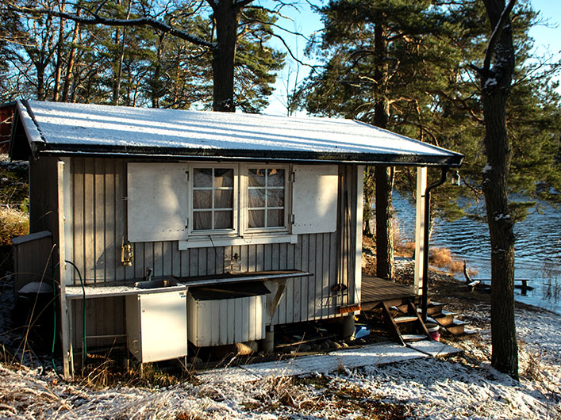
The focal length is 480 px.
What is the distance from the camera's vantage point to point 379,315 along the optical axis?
869 cm

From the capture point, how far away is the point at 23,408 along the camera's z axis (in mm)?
3250

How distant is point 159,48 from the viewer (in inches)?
795

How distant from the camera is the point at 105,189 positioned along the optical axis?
214 inches

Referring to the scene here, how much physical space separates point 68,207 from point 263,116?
4869 millimetres

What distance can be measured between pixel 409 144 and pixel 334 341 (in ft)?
10.9

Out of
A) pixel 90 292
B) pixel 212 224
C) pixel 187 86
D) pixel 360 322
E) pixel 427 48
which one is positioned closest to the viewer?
pixel 90 292

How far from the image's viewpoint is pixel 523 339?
356 inches

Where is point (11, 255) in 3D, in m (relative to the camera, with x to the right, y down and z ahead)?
(-5.09, 0.86, 8.75)

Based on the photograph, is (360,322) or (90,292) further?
(360,322)

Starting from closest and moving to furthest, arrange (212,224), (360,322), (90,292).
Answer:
(90,292) < (212,224) < (360,322)

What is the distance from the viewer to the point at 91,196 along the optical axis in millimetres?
5366

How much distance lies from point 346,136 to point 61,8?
14437mm

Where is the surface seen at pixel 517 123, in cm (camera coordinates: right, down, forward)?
(664, -244, 1376)

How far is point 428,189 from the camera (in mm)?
7578

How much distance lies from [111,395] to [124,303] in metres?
1.71

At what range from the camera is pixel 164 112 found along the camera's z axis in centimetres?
786

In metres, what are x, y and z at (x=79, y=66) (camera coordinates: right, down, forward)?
(-8.63, -6.16, 20.04)

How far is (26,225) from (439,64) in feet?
32.3

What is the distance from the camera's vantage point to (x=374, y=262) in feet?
51.2

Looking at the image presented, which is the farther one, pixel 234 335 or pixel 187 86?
pixel 187 86

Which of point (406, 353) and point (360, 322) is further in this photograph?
point (360, 322)

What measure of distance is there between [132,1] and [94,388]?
16.2 meters
